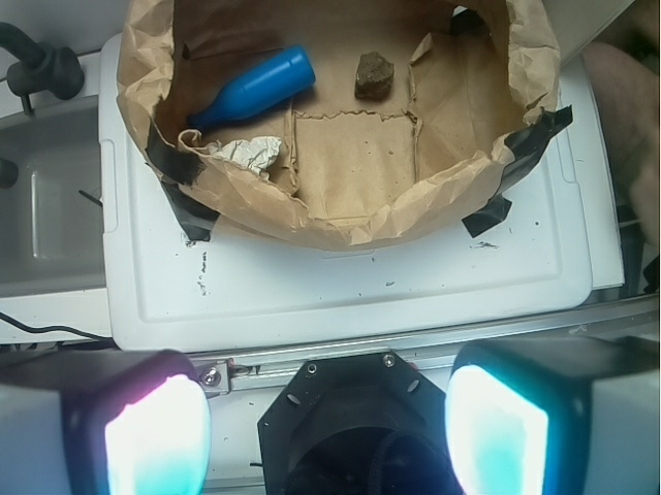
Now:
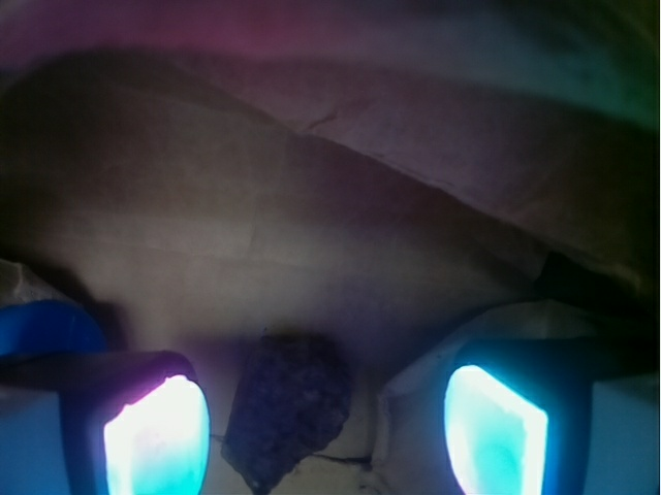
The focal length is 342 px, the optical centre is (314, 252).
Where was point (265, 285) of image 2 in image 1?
[361, 54]
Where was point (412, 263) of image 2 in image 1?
[409, 38]
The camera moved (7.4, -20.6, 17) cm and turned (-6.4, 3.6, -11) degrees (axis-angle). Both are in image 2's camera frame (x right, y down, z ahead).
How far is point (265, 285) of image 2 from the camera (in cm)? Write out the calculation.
Same point in image 1: (361, 54)
Lens distortion: small
Corrected for the turn = (361, 54) rotated by (6.4, -3.6, 11) degrees = (385, 14)
Disparity in y = 14 - 285 = -271 px
Pixels from centre = 14 - 252 = -238 px
Depth = (focal length * move down - pixels from centre * move ahead) / disparity = (342 * (-20.6) - (-238) * 17) / (-271) = (-7045.2 - (-4046)) / (-271) = -2999.2 / (-271) = 11.1 cm
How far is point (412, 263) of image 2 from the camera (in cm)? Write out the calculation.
Same point in image 1: (409, 38)
Lens distortion: too large to triangulate
Depth by eye ~ 10.5 cm
